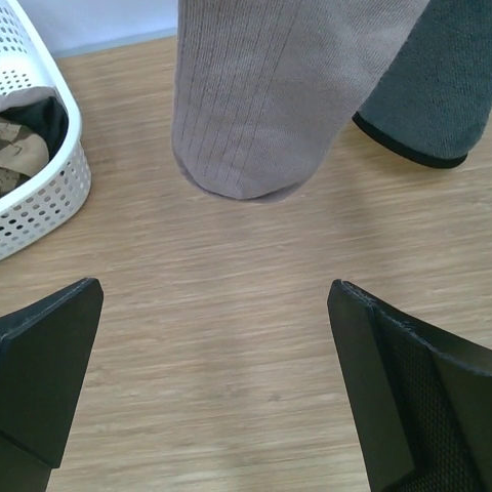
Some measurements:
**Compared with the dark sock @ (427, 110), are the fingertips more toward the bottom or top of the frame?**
bottom

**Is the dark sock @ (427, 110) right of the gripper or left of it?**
right

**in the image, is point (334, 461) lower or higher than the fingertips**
lower

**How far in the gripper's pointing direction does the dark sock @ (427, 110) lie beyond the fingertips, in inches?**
7.3

